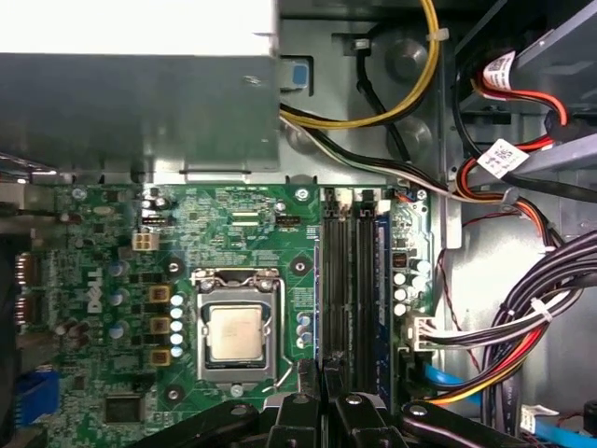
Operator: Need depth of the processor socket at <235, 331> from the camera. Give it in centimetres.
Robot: 21.4
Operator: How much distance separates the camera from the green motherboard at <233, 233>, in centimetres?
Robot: 22.2
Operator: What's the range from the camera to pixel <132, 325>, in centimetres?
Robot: 21.8
